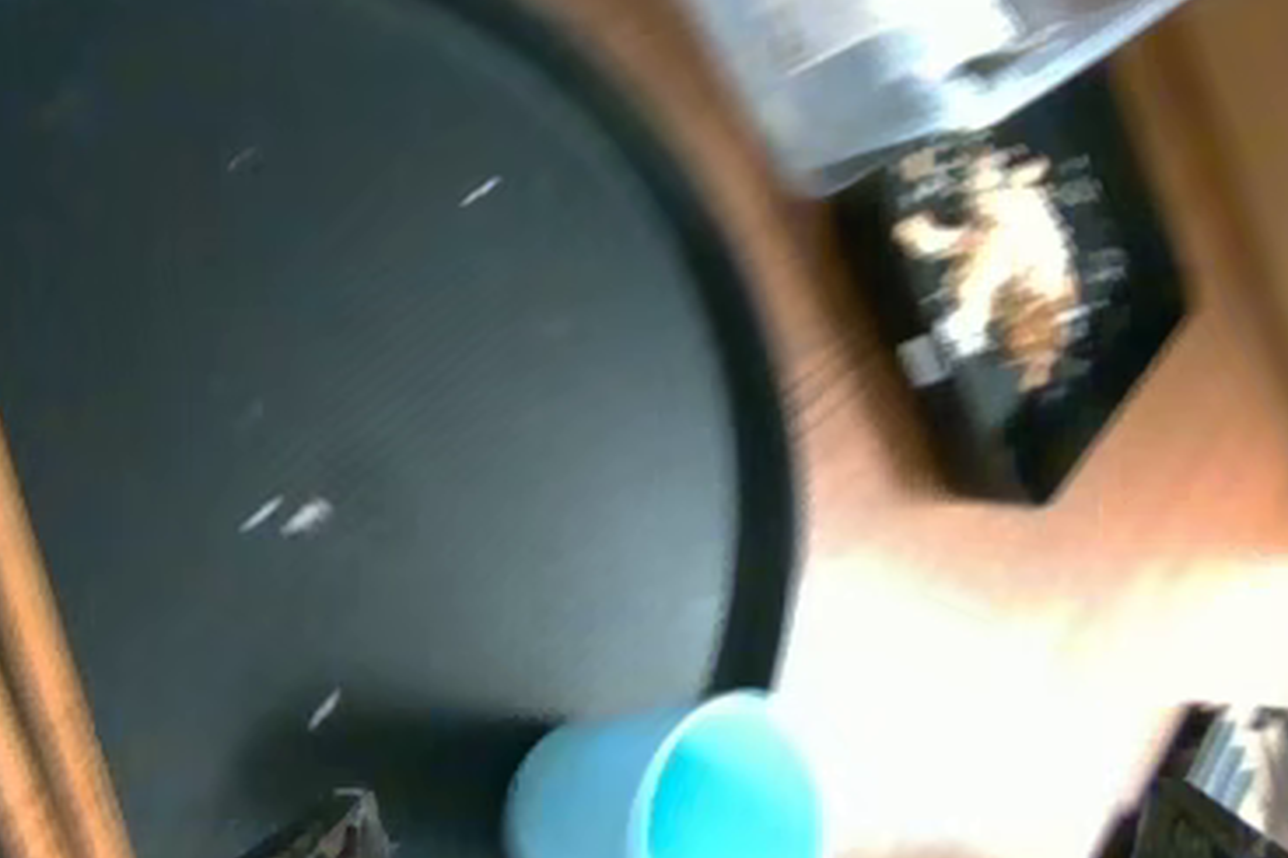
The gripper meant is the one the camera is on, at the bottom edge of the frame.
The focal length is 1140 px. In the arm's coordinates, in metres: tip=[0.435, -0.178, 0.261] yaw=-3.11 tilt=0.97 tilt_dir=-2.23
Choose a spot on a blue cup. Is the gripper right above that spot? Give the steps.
Blue cup: at (722, 814)
Going straight down, the gripper lands at: (46, 752)
Gap right in the image: about 0.190 m
Gap up in the image: about -0.021 m
Image right, in the arm's axes = (cos(yaw), sin(yaw)) = (cos(-3.11), sin(-3.11)) = (-1.000, -0.032)
Image up, in the arm's axes = (-sin(yaw), cos(yaw)) = (0.032, -1.000)
Move = gap right * image right + gap up * image up = 0.190 * (-1.000, -0.032) + (-0.021) * (0.032, -1.000) = (-0.191, 0.015) m
Target = tip + move = (0.435, -0.178) + (-0.191, 0.015) = (0.244, -0.163) m
Distance to move = sqrt((-0.191)^2 + 0.015^2) = 0.192 m
Lined up (within 0.02 m)? 0.192 >= 0.02, so no
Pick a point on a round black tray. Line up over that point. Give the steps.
Round black tray: at (351, 285)
Going straight down, the gripper lands at: (46, 752)
Gap right in the image: about 0.067 m
Gap up in the image: about 0.142 m
Image right, in the arm's axes = (cos(yaw), sin(yaw)) = (cos(-3.11), sin(-3.11)) = (-1.000, -0.032)
Image up, in the arm's axes = (-sin(yaw), cos(yaw)) = (0.032, -1.000)
Move = gap right * image right + gap up * image up = 0.067 * (-1.000, -0.032) + 0.142 * (0.032, -1.000) = (-0.062, -0.144) m
Target = tip + move = (0.435, -0.178) + (-0.062, -0.144) = (0.373, -0.322) m
Distance to move = sqrt((-0.062)^2 + (-0.144)^2) = 0.157 m
Lined up to begin with (within 0.02 m)? 0.157 >= 0.02, so no
